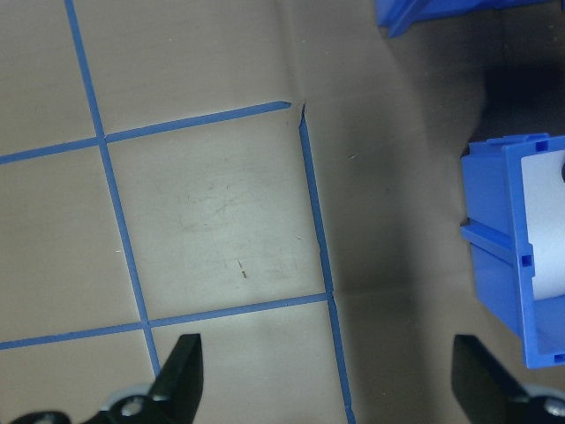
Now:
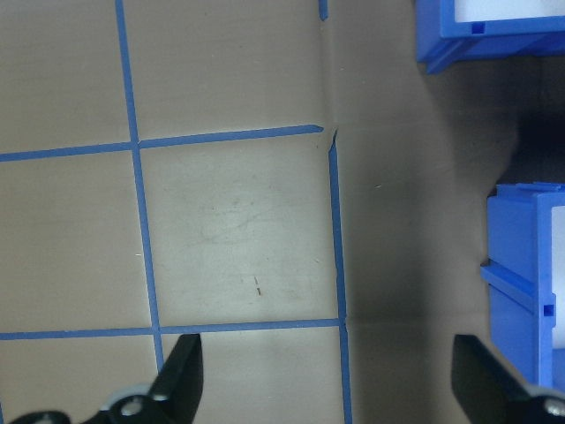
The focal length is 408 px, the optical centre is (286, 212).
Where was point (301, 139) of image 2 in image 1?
[270, 116]
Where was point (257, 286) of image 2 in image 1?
[242, 270]
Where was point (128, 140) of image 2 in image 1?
[94, 135]
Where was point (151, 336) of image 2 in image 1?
[141, 331]
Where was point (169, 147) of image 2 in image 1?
[137, 138]
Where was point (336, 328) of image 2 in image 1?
[325, 302]
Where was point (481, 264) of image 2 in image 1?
[461, 224]
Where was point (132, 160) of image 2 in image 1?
[101, 155]
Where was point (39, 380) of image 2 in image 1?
[34, 387]
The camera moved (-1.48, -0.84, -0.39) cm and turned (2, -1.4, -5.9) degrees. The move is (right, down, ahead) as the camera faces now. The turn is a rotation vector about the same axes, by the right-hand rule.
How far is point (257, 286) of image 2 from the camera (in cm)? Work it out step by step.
Match in image 1: (242, 270)
Lens distortion: small
Corrected for the turn = (242, 270) rotated by (-2, 1.4, 5.9) degrees = (245, 280)
Disparity in x = 245 - 257 = -12 px
Pixels from centre = 245 - 286 = -41 px
Depth = (focal length * move right - pixels from centre * move ahead) / disparity = (408 * (-1.48) - (-41) * (-0.39)) / (-12) = (-603.84 - 15.99) / (-12) = -619.83 / (-12) = 51.7 cm
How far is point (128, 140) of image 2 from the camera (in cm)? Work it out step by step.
Match in image 1: (94, 135)
Lens distortion: small
Corrected for the turn = (94, 135) rotated by (-2, 1.4, 5.9) degrees = (115, 132)
Disparity in x = 115 - 128 = -13 px
Pixels from centre = 115 - 286 = -171 px
Depth = (focal length * move right - pixels from centre * move ahead) / disparity = (408 * (-1.48) - (-171) * (-0.39)) / (-13) = (-603.84 - 66.69) / (-13) = -670.53 / (-13) = 51.6 cm
